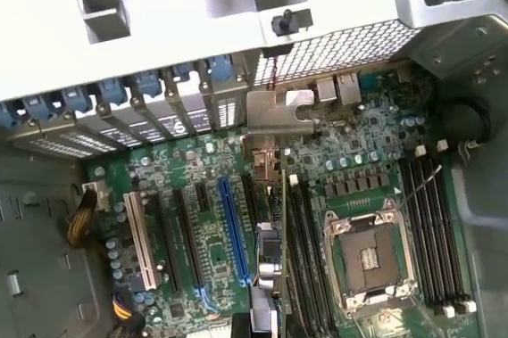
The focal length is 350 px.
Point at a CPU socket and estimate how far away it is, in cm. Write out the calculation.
Pixel: (368, 251)
Edge pixels: (360, 216), (379, 308)
Apparent size = √((379 - 360)² + (308 - 216)²) = 94 px
Physical size ≈ 8.5 cm
Depth = focal length · physical size / apparent size = 350 · 8.5 / 94 = 31.6 cm
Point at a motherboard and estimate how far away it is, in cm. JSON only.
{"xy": [183, 207], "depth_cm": 30.4}
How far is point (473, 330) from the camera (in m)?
0.327
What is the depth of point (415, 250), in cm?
32.2
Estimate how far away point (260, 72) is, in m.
0.230
